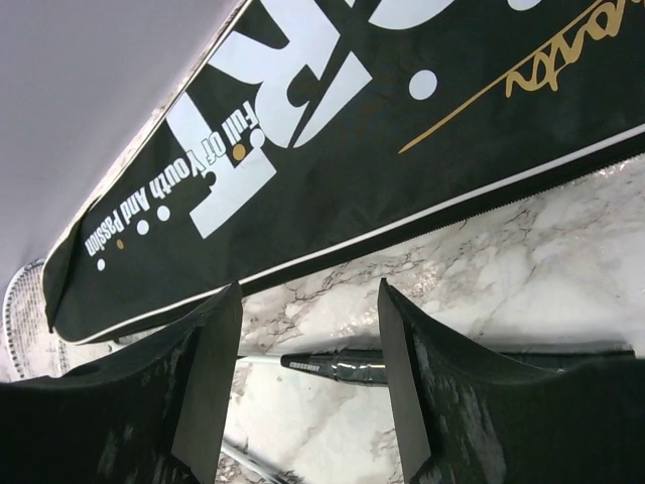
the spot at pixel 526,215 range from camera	21.4 centimetres
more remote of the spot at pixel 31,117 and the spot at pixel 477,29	The spot at pixel 31,117
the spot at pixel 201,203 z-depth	30.9 centimetres
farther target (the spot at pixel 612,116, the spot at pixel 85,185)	The spot at pixel 85,185
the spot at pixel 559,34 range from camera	18.1 centimetres
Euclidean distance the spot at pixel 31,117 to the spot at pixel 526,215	35.0 centimetres
